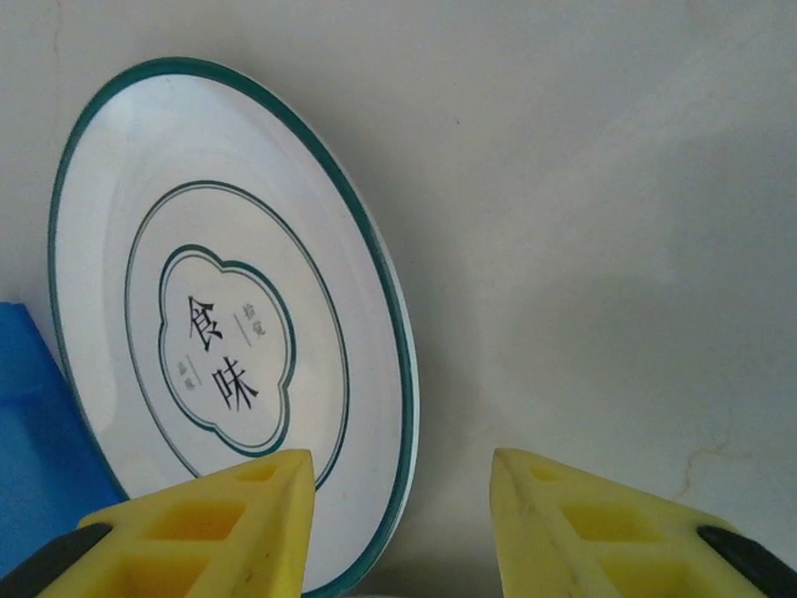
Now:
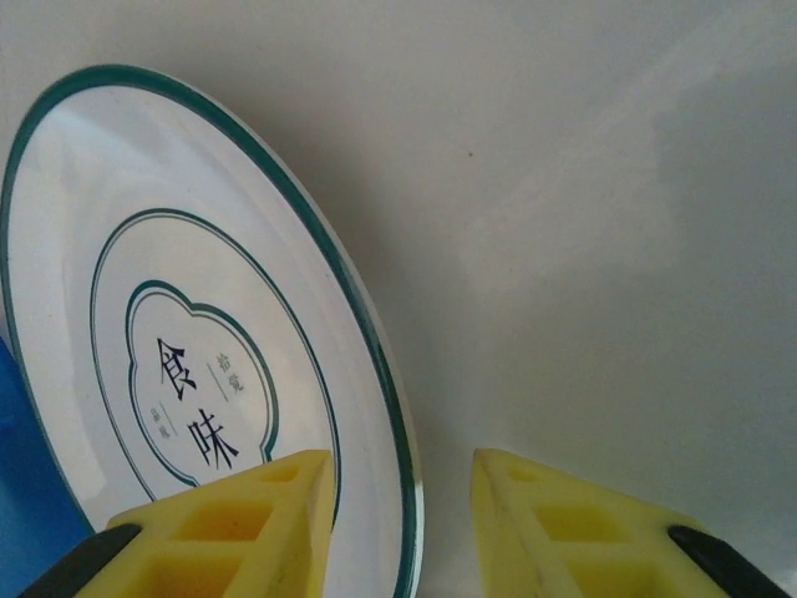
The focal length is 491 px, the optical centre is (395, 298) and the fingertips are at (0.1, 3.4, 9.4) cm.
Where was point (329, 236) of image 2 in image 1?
[359, 201]
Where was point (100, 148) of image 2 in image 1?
[149, 131]
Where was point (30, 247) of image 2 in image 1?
[77, 221]
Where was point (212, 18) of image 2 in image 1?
[251, 22]
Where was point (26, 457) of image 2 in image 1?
[52, 420]
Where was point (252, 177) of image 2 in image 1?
[287, 143]
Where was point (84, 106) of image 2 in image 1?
[140, 94]
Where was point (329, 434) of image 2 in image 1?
[341, 372]
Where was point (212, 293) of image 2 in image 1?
[242, 251]
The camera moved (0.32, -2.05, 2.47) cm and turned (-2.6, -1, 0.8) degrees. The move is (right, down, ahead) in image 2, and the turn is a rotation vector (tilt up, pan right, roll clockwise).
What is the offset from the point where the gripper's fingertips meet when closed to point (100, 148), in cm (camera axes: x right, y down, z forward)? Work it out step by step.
Same point in image 1: (149, 131)
Lens distortion: small
With the camera's turn undone = (149, 131) rotated by (2.6, 1, -0.8) degrees = (153, 111)
Disparity in x = 153 - 100 = 53 px
Pixels from centre = 153 - 395 = -242 px
Depth = (focal length × move right - pixels from centre × move ahead) / disparity = (491 × 0.32 - (-242) × 2.47) / 53 = (157.12 - (-597.74)) / 53 = 754.86 / 53 = 14.2 cm
Right of the camera ≈ -8.7 cm
Down from the camera ≈ -4.4 cm
From the fingertips = (right, down, depth) - fingertips = (-8.7, -4.4, 14.2) - (0.1, 3.4, 9.4) = (-8.8, -7.8, 4.8) cm
Between the fingers? no
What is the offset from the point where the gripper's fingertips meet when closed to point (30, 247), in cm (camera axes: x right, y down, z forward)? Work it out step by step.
Same point in image 1: (77, 221)
Lens distortion: small
With the camera's turn undone = (77, 221) rotated by (2.6, 1, -0.8) degrees = (85, 203)
Disparity in x = 85 - 30 = 55 px
Pixels from centre = 85 - 395 = -310 px
Depth = (focal length × move right - pixels from centre × move ahead) / disparity = (491 × 0.32 - (-310) × 2.47) / 55 = (157.12 - (-765.7)) / 55 = 922.82 / 55 = 16.8 cm
Right of the camera ≈ -12.7 cm
Down from the camera ≈ -1.8 cm
From the fingertips = (right, down, depth) - fingertips = (-12.7, -1.8, 16.8) - (0.1, 3.4, 9.4) = (-12.8, -5.2, 7.4) cm
Between the fingers? no
